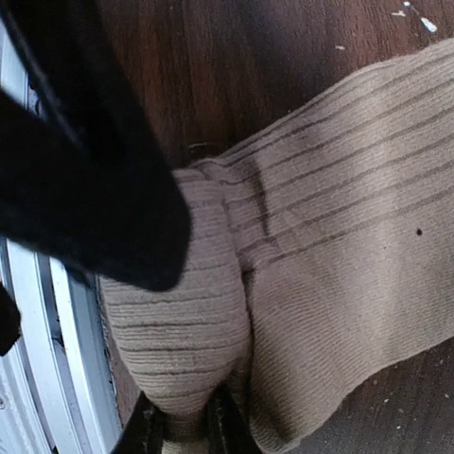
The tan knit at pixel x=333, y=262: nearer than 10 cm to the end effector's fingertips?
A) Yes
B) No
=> A) Yes
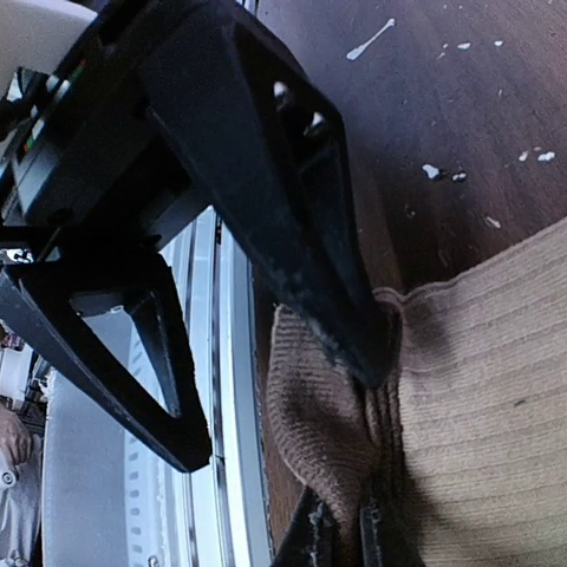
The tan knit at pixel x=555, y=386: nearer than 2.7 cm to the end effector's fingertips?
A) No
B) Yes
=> A) No
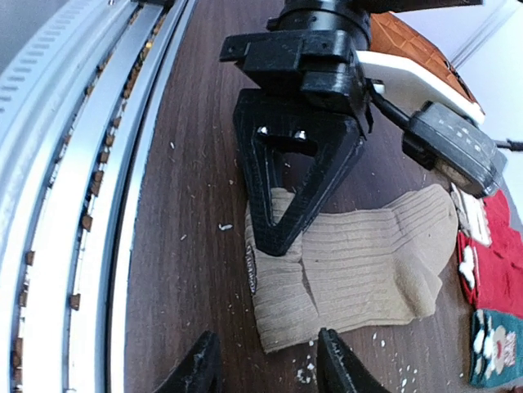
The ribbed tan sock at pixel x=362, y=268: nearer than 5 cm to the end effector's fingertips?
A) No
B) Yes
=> A) No
